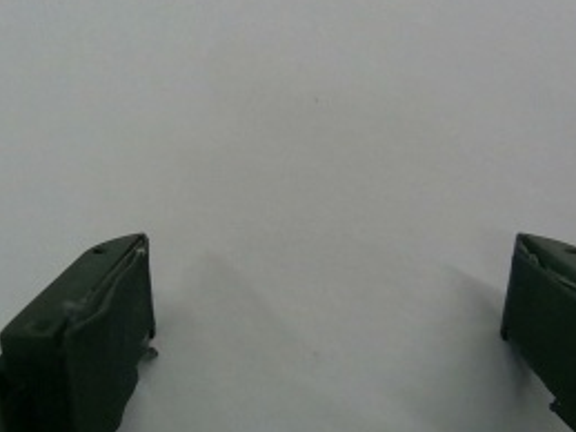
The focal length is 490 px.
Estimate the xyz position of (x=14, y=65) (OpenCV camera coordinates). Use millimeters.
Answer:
(-82, -45, 146)

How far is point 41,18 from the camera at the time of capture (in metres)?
0.157

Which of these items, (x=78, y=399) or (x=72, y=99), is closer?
(x=78, y=399)

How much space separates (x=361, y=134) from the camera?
13.2 cm

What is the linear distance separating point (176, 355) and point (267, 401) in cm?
2.2

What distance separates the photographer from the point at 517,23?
157 mm

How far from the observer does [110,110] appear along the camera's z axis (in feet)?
0.448

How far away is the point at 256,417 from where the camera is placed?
3.69 inches

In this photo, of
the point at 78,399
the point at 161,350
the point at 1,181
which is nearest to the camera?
the point at 78,399

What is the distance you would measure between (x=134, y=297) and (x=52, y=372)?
2.3 cm

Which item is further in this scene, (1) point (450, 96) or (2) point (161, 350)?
(1) point (450, 96)

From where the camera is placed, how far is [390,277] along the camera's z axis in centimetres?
11.0

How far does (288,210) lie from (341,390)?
44mm

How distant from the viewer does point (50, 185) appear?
12.3 centimetres

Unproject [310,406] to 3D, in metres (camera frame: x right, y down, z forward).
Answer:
(0.004, 0.038, 0.095)

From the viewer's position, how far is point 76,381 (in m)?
0.062

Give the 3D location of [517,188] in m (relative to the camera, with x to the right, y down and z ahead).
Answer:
(0.058, -0.007, 0.123)

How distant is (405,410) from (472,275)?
35 mm

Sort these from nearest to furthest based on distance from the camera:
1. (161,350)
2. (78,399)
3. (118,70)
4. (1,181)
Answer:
1. (78,399)
2. (161,350)
3. (1,181)
4. (118,70)

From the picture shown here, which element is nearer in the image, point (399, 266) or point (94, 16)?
point (399, 266)

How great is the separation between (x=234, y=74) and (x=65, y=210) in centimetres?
6.1

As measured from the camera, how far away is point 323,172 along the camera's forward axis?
12.5 centimetres

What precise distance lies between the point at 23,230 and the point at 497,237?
11.4cm
